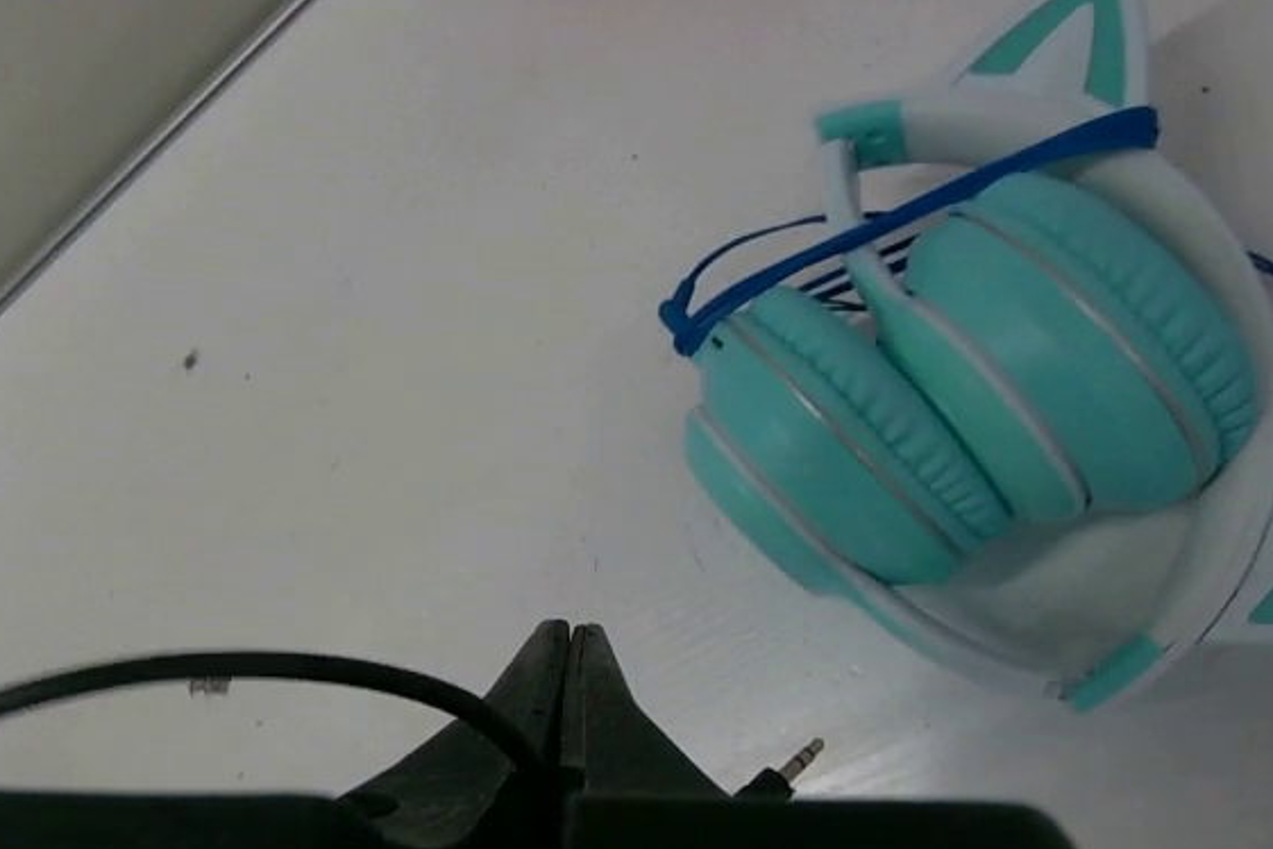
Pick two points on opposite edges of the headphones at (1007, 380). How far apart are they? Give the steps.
Real size: about 12.3 cm
Endpoints: (830, 591), (1180, 175)
Size in the image = sqrt((1180 - 830)^2 + (591 - 175)^2) = 544 px
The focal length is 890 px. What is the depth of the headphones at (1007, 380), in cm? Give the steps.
Distance from the camera = focal length * real size / size in the image = 890 * 12.3 / 544 = 20.1 cm
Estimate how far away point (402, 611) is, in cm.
35.4
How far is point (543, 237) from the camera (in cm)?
35.3
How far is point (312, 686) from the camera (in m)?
0.37
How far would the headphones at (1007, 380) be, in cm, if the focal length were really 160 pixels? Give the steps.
Distance from the camera = focal length * real size / size in the image = 160 * 12.3 / 544 = 3.6 cm
